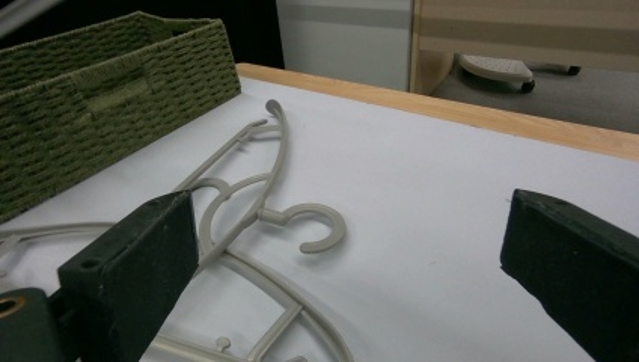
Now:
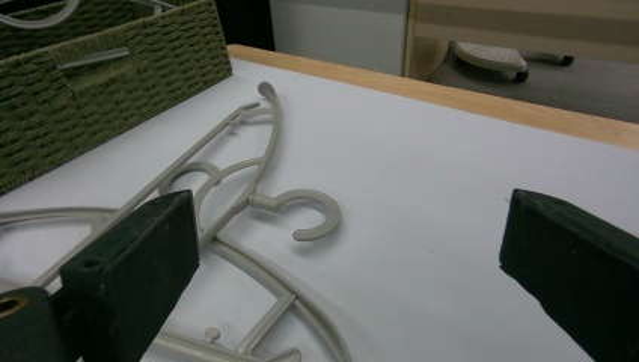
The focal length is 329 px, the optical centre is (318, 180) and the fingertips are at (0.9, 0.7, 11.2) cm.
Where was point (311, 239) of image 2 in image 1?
[317, 251]
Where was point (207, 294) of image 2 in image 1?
[218, 306]
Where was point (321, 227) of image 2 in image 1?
[327, 239]
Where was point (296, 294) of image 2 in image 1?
[302, 305]
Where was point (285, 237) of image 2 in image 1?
[292, 250]
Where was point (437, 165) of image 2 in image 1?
[440, 178]
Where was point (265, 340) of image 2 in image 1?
[273, 349]
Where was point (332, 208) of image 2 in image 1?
[337, 221]
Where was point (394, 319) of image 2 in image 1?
[397, 328]
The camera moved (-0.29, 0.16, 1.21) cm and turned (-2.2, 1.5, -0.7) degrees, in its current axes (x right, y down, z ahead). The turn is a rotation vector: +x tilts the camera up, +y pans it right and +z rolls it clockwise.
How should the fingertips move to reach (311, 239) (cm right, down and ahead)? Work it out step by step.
Match in image 1: (317, 251)
Lens distortion: small
With the camera's turn undone = (317, 251) rotated by (2.2, -1.5, 0.7) degrees = (308, 238)
Shift in x = 308 − 311 = -3 px, too small to triangulate
Depth ≈ 26.5 cm
Right of the camera = (x − centre x) × depth ÷ focal length = (311 − 318) × 26.5 ÷ 329 = -0.6 cm
Down from the camera = (y − centre y) × depth ÷ focal length = (239 − 180) × 26.5 ÷ 329 = 4.8 cm
From the fingertips = (right, down, depth) − fingertips = (-0.6, 4.8, 26.5) − (0.9, 0.7, 11.2) = (-1.5, 4.1, 15.3) cm
Between the fingers? no
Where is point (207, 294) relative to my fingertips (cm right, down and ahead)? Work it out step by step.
Match in image 1: (218, 306)
Lens distortion: small
With the camera's turn undone = (218, 306) rotated by (2.2, -1.5, 0.7) degrees = (209, 291)
Shift in y = 291 − 294 = -3 px, too small to triangulate
Depth ≈ 24.7 cm
Right of the camera = (x − centre x) × depth ÷ focal length = (207 − 318) × 24.7 ÷ 329 = -8.3 cm
Down from the camera = (y − centre y) × depth ÷ focal length = (294 − 180) × 24.7 ÷ 329 = 8.6 cm
From the fingertips = (right, down, depth) − fingertips = (-8.3, 8.6, 24.7) − (0.9, 0.7, 11.2) = (-9.2, 7.9, 13.5) cm
Between the fingers? no
